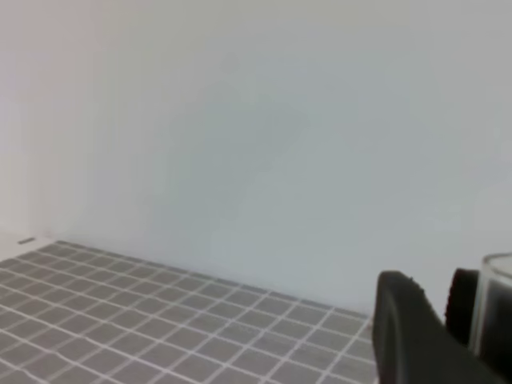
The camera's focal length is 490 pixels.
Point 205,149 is 19.2 cm above the work surface.
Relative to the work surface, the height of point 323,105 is 25.4 cm.
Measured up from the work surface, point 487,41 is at 31.7 cm.
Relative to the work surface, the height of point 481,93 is 26.7 cm.
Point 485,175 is 18.4 cm above the work surface.
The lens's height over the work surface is 29.4 cm.
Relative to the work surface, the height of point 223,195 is 12.8 cm.
